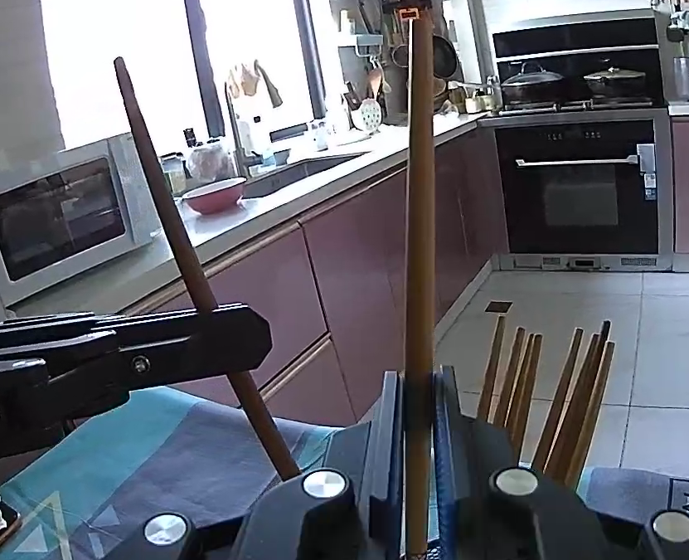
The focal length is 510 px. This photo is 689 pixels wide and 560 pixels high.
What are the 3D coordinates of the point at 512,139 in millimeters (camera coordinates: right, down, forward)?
(774, -654, 2218)

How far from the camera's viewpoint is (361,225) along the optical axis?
59.30 inches

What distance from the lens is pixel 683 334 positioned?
62.93 inches

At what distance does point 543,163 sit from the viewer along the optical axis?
7.073 feet

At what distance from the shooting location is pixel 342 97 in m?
2.34

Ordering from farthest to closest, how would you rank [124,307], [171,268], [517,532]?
[171,268] > [124,307] > [517,532]

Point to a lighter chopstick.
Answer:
(420, 202)

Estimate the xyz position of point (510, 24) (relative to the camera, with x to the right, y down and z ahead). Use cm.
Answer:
(86.3, -138.4, 240.0)

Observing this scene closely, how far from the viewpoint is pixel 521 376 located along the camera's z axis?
227 mm

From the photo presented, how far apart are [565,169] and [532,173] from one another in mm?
163

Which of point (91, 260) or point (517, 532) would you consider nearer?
point (517, 532)

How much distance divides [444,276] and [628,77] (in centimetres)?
127.0

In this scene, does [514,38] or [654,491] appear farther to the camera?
[514,38]

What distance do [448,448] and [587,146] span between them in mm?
2298

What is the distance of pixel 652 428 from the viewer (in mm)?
1249

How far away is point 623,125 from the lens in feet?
6.25

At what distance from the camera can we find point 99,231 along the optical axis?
37.85 inches

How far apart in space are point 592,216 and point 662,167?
1.366 ft
